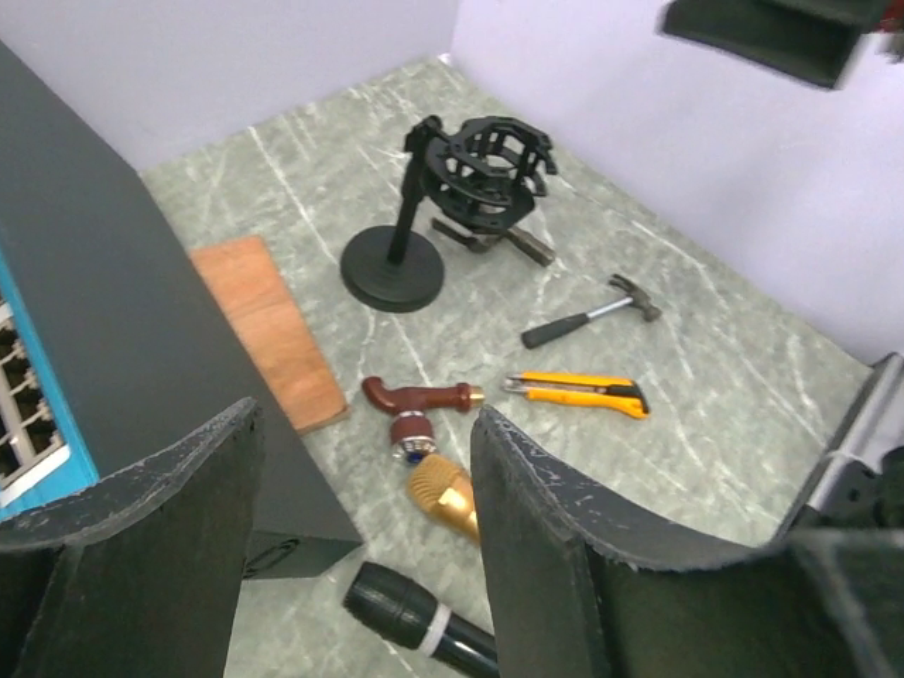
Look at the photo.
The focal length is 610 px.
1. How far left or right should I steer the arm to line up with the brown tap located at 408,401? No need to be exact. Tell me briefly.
Roughly 0.02 m to the right for the brown tap located at 408,401.
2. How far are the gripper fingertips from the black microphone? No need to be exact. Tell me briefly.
It's 0.31 m.
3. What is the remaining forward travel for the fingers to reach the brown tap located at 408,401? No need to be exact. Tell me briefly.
0.22 m along the approach axis.
